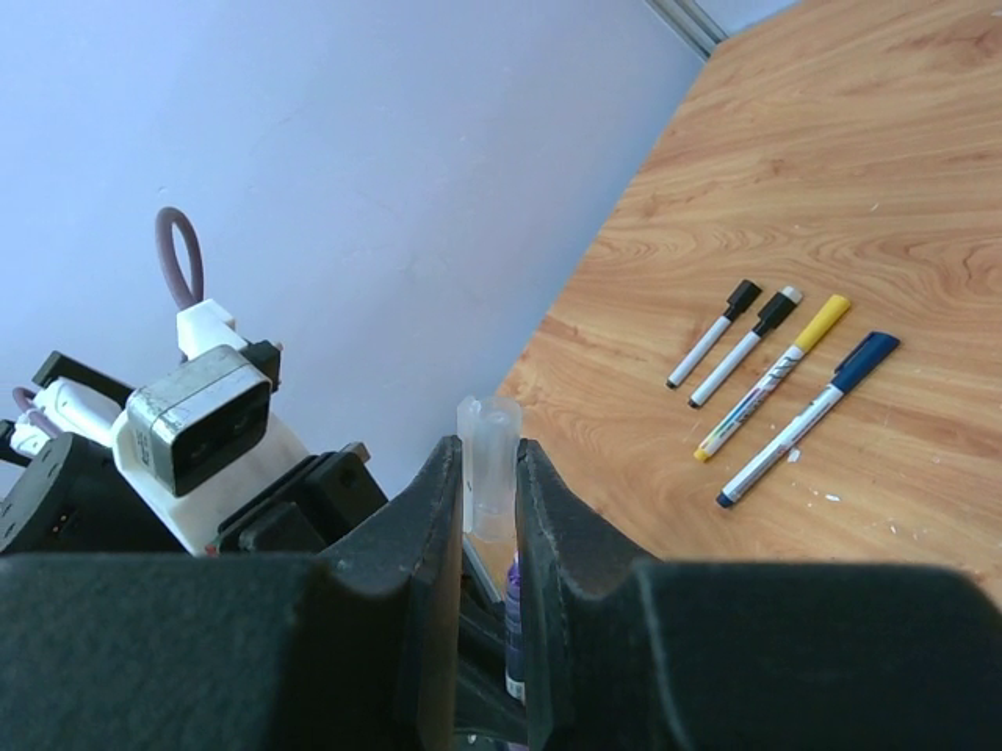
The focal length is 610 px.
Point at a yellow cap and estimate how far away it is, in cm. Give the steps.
Position in the image: (836, 305)
Edges: (799, 348), (843, 297)
Span in the image = √((843 − 799)² + (348 − 297)²) = 67 px
Real span ≈ 4.2 cm
Distance = focal length × real span ÷ span in the image = 610 × 4.2 ÷ 67 = 38.2 cm
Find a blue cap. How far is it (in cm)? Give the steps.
Position in the image: (879, 344)
Edges: (836, 386), (887, 335)
Span in the image = √((887 − 836)² + (386 − 335)²) = 72 px
Real span ≈ 4.0 cm
Distance = focal length × real span ÷ span in the image = 610 × 4.0 ÷ 72 = 33.9 cm
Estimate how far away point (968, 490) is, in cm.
27.7
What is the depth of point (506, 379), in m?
0.81
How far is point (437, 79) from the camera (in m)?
0.78
